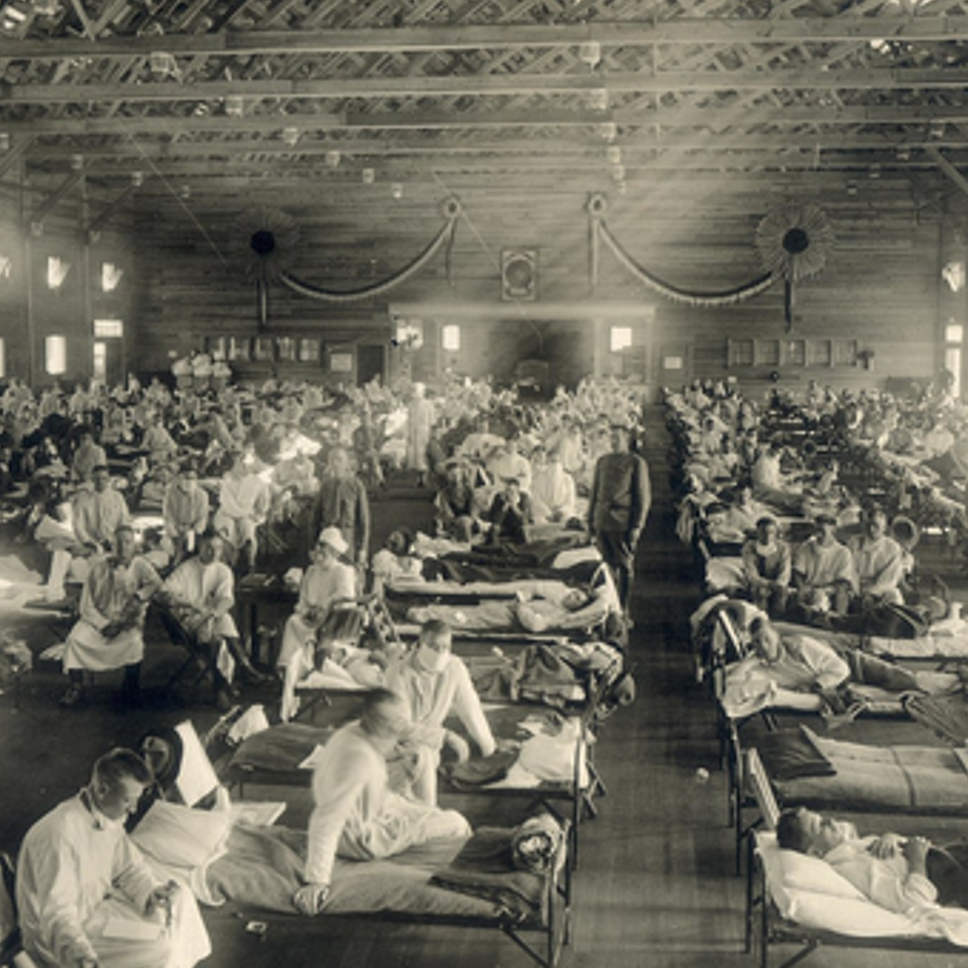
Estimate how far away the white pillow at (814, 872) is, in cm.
488.7
